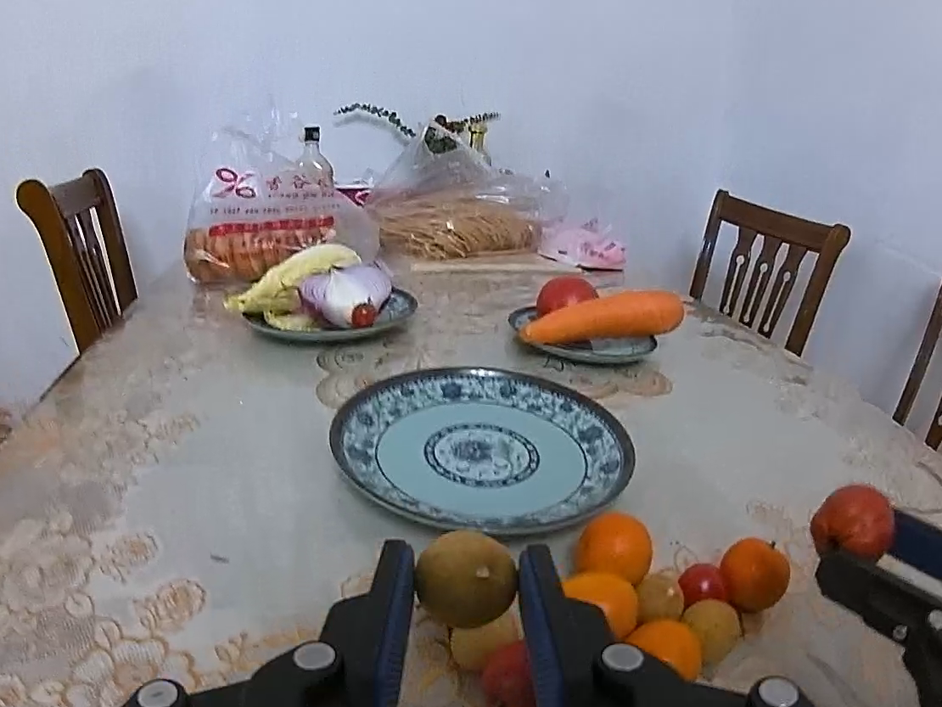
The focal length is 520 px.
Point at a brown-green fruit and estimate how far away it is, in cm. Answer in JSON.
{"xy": [465, 573], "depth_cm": 10.9}
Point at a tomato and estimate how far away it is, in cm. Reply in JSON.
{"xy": [564, 289], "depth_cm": 48.2}
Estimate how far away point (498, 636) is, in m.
0.174
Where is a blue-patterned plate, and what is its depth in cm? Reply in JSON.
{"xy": [493, 451], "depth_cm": 30.7}
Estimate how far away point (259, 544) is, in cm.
23.0
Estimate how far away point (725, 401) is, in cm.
41.2
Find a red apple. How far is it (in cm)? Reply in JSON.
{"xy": [701, 580], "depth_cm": 19.8}
